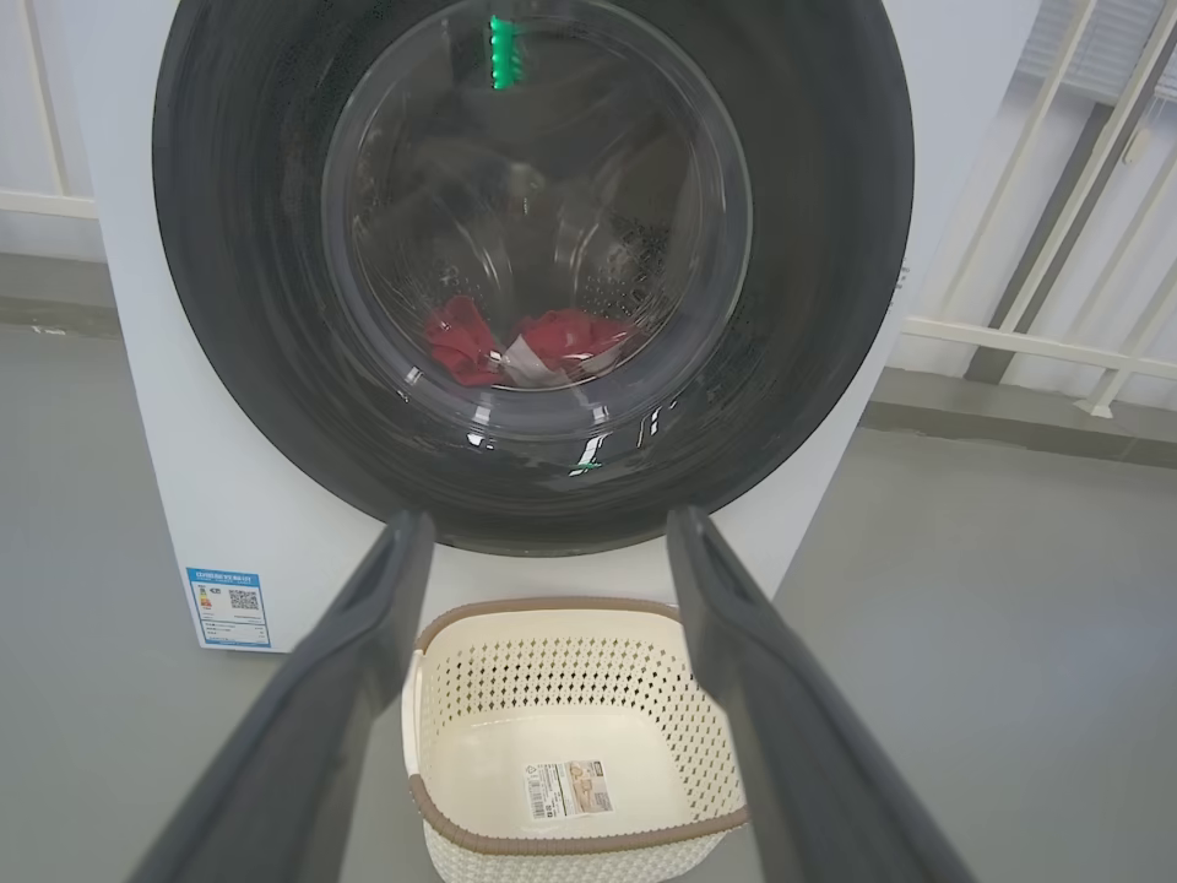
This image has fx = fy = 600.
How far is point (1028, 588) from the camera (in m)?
0.87
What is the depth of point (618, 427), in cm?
48.2
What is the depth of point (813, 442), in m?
0.50
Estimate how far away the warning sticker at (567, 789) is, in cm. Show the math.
Physical span ≈ 7.6 cm
Edge pixels: (526, 793), (606, 786)
Span in pixels = √((606 - 526)² + (793 - 786)²) = 80 px
Distance from the camera = focal length · physical span / span in pixels = 600 · 7.6 / 80 = 57.0 cm
